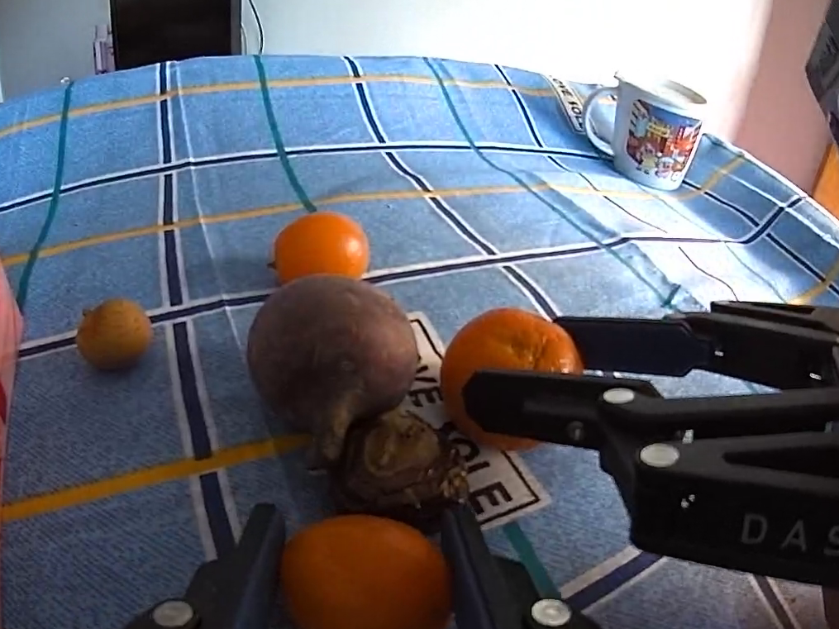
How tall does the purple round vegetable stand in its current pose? I'd say 4.3 centimetres.
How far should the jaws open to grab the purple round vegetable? It's about 4.6 centimetres across.
